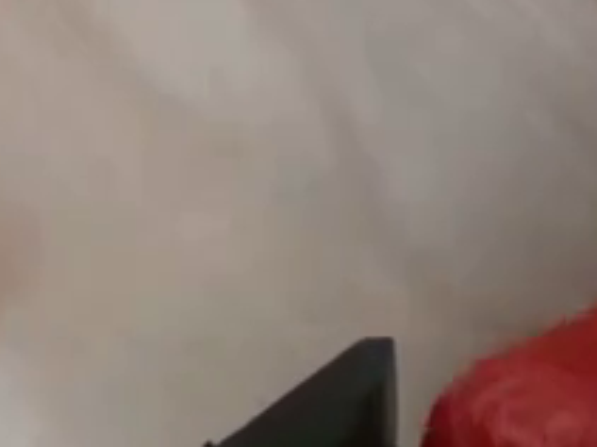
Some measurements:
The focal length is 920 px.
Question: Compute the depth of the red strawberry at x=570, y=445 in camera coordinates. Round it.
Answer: 9 centimetres

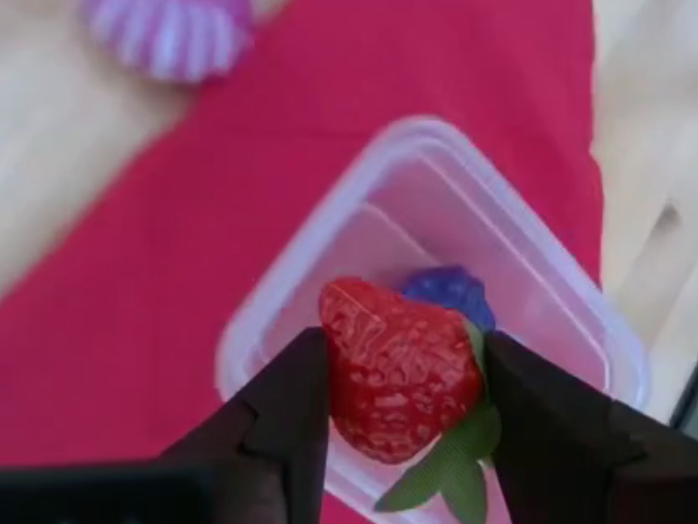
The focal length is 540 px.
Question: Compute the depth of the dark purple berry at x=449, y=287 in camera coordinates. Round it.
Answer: 22 centimetres

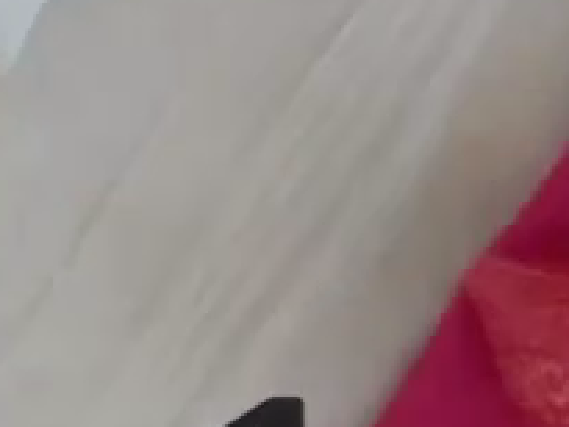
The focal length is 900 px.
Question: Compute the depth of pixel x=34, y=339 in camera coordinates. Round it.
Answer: 18 centimetres

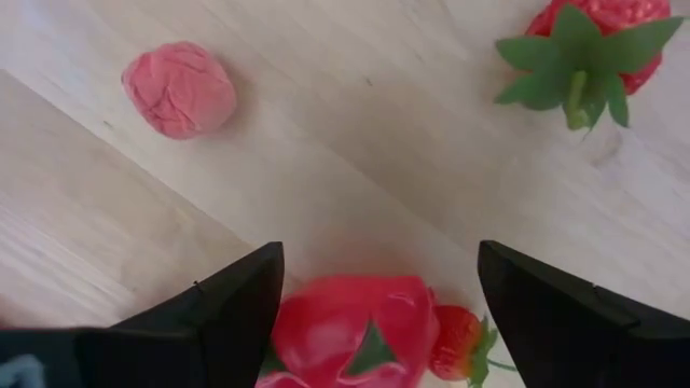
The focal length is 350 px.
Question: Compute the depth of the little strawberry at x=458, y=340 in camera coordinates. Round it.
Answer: 12 centimetres

